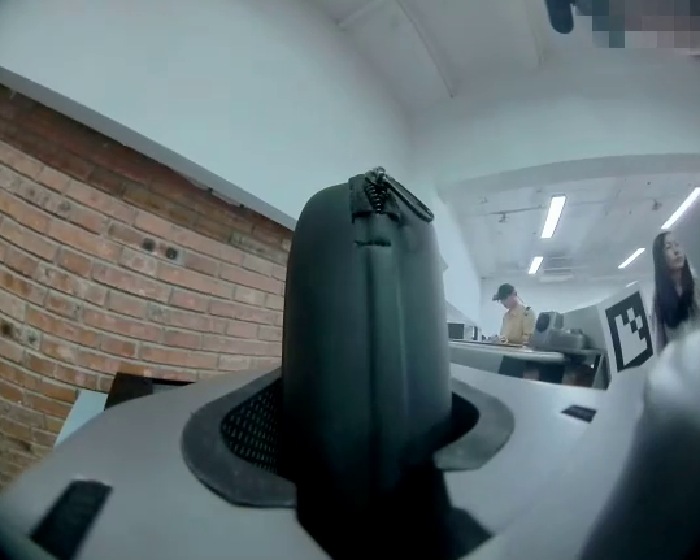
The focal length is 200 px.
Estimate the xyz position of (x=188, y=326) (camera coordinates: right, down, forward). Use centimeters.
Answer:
(-49.5, 15.3, 50.2)

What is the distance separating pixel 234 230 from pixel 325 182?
0.441 meters

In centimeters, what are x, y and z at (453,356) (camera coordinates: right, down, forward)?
(7.3, 5.6, 12.6)

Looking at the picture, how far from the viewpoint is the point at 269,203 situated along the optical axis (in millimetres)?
605

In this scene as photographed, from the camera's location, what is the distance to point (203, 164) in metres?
0.431

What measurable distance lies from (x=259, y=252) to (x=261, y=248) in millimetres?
18

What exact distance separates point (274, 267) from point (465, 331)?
1.650m

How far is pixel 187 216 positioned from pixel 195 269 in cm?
17.2

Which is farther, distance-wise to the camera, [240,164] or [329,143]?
[329,143]

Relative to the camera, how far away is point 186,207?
0.486 meters

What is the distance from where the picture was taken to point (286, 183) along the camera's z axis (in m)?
0.653

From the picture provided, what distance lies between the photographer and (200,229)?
20.77 inches

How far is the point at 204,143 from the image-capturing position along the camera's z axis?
42.4 centimetres

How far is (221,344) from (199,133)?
67.9cm

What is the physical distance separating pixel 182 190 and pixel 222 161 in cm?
16.5

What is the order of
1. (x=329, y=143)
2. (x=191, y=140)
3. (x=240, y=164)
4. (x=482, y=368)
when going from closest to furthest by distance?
(x=482, y=368) → (x=191, y=140) → (x=240, y=164) → (x=329, y=143)

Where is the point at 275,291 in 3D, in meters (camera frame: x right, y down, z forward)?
(-0.291, 0.048, 0.745)

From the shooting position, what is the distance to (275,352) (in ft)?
2.421

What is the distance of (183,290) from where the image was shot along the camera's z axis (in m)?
0.494

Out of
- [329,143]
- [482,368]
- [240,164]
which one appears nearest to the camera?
[482,368]

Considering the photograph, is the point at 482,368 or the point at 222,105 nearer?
the point at 482,368

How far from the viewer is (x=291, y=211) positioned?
672 millimetres

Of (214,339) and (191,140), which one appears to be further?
(214,339)
